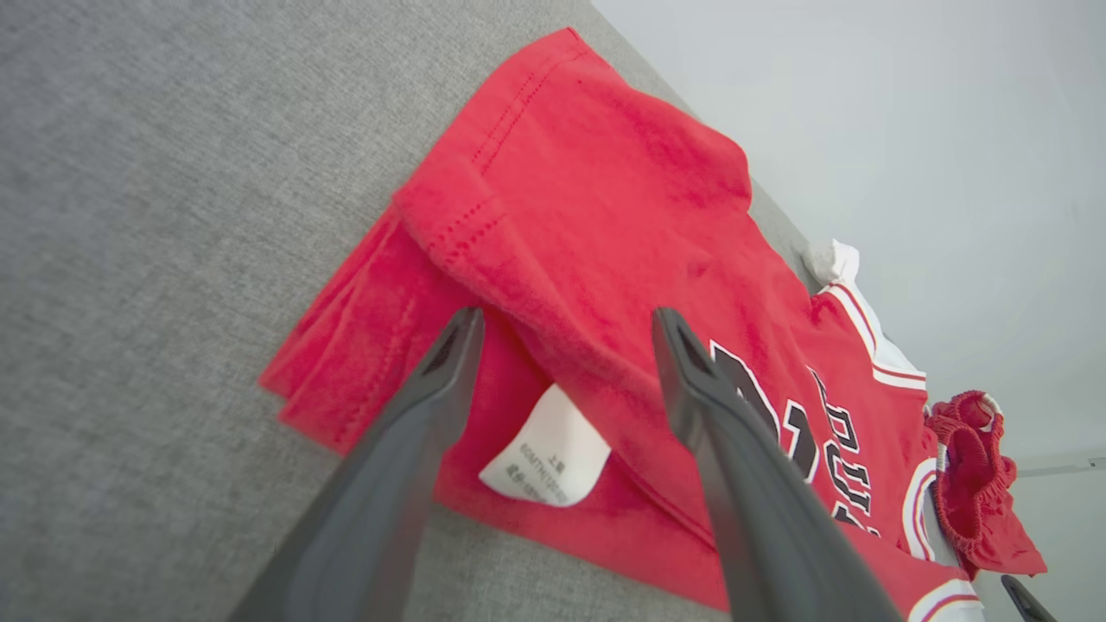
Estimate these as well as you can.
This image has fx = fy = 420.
<question>From the camera, how far is the small white label in inches? Reply in plain English.</question>
<answer>The camera is separated from the small white label by 3.9 inches.</answer>
<question>Estimate the small white label's real width, not how big it looks in the image. Answer in inches. Reply in plain English.</question>
<answer>A gripper closing on the small white label needs an opening of about 0.9 inches.</answer>
